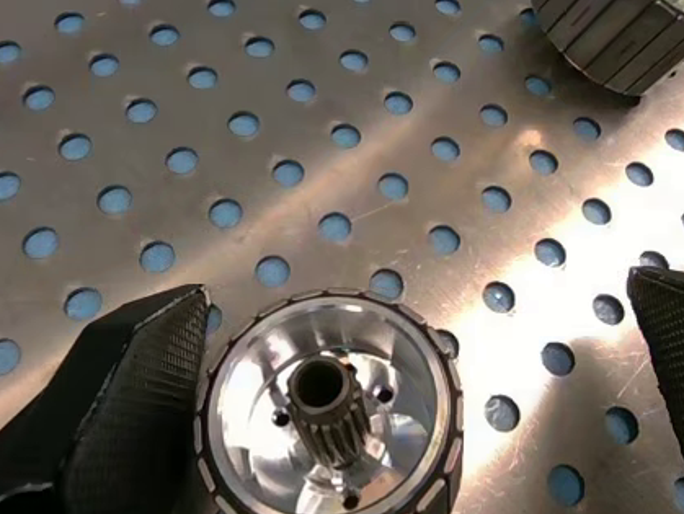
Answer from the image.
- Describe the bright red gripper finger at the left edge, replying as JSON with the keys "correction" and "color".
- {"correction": "The gripper finger at the left edge is not red.", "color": "black"}
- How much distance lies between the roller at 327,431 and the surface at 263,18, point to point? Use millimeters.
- 105 millimetres
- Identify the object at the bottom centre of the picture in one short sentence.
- It is a round, shiny metal part with a toothed hollow shaft in its middle.
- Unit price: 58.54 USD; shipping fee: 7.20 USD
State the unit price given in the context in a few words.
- 58.54 USD
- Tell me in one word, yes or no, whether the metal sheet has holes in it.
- Yes
